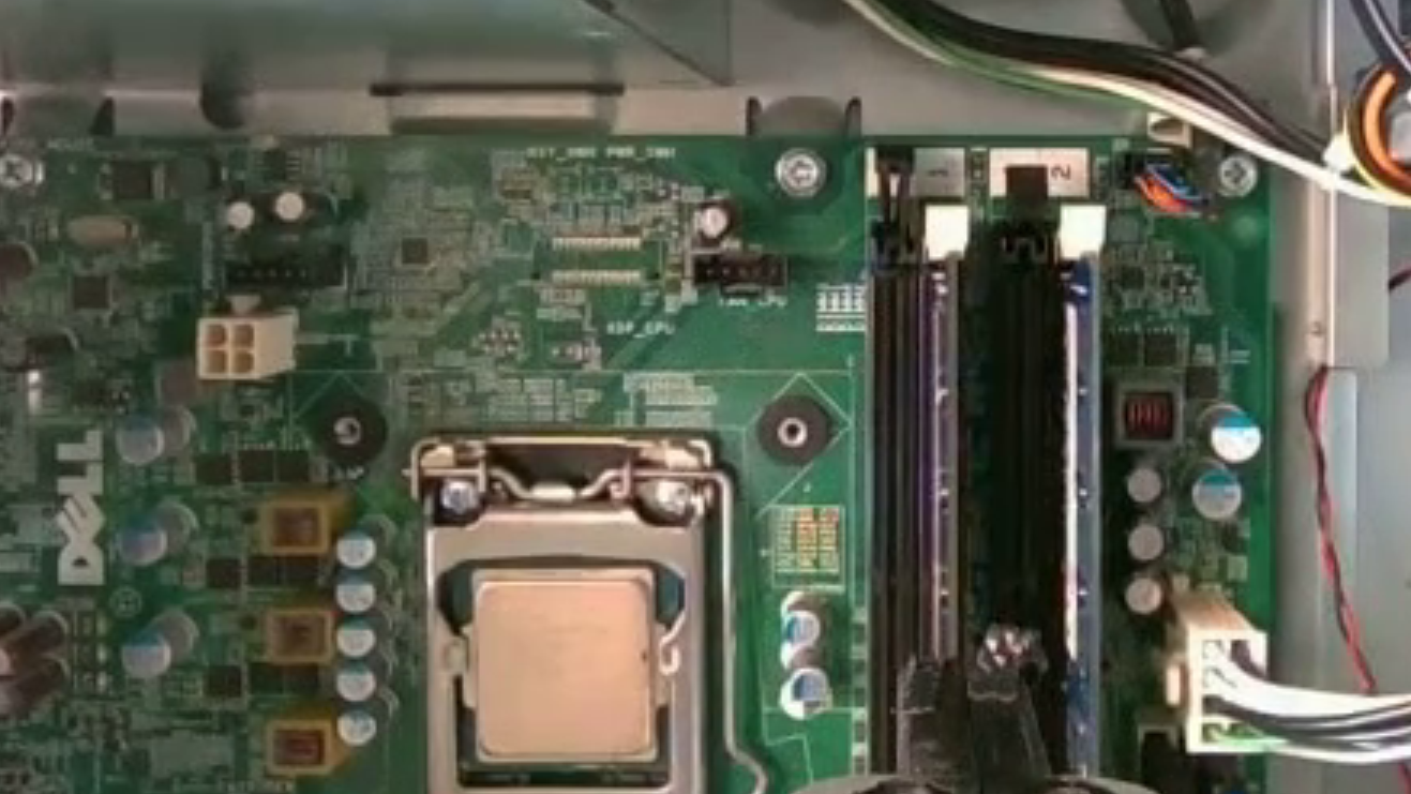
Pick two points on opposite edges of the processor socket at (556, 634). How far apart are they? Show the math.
Physical span ≈ 4.8 cm
Edge pixels: (428, 639), (720, 628)
Span in pixels = sqrt((720 - 428)^2 + (639 - 628)^2) = 292 px
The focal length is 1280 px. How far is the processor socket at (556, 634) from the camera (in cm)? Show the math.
Distance from the camera = focal length * physical span / span in pixels = 1280 * 4.8 / 292 = 21.0 cm
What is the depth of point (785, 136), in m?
0.213
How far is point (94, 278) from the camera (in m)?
0.212
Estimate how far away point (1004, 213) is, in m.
0.204
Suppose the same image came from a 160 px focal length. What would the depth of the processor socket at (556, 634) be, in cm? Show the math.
Distance from the camera = focal length * physical span / span in pixels = 160 * 4.8 / 292 = 2.6 cm
